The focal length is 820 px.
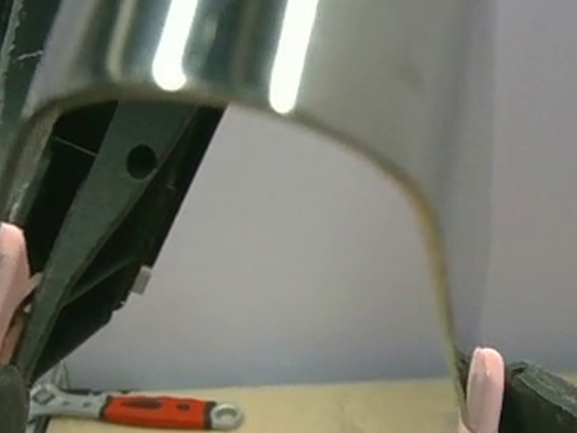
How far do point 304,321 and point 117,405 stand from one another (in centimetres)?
20.5

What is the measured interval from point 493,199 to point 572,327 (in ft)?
0.59

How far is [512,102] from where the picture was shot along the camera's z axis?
2.426 feet

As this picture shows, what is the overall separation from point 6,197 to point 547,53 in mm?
609

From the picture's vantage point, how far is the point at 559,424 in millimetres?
114

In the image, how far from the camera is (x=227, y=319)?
823 mm

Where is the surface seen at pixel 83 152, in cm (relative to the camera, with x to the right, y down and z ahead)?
(-5.6, -1.7, 22.1)

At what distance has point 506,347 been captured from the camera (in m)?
0.85

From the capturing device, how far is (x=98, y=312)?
0.25 meters

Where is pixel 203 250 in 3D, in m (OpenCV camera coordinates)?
(-0.083, 0.033, 0.788)

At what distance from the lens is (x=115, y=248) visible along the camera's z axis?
0.25 meters

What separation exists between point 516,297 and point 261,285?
259mm

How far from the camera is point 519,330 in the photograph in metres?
0.85

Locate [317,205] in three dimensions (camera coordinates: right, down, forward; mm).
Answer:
(27, -9, 775)

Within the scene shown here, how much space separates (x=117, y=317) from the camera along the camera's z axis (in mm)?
814

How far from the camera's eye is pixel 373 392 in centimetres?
79.5
